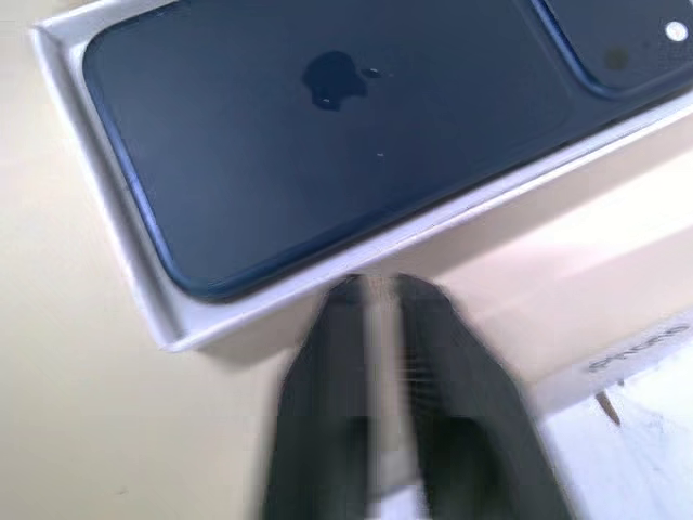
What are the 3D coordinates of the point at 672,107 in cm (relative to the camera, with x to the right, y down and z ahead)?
(9.3, -4.3, 11.9)

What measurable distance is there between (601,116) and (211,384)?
120 millimetres

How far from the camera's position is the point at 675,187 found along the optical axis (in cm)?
12.3

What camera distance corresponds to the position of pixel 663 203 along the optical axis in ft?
0.402

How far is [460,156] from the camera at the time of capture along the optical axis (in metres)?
0.103

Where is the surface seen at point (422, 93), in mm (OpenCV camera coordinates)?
(20, -41, 105)

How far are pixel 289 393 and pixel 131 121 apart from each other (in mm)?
78

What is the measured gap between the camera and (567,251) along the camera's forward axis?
11.8 cm

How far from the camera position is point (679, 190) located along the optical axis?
0.404 feet

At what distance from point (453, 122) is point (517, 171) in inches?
0.82

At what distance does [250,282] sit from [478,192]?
0.198 feet

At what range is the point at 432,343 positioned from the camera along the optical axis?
69 millimetres

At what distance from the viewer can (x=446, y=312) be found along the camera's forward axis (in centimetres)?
7.8

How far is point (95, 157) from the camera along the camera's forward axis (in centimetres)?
10.3

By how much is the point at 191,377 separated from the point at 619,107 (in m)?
0.130

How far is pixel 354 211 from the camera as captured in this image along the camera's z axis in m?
0.100

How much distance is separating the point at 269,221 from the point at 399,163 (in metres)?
0.034

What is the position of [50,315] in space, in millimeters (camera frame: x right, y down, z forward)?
(-76, 15, 111)
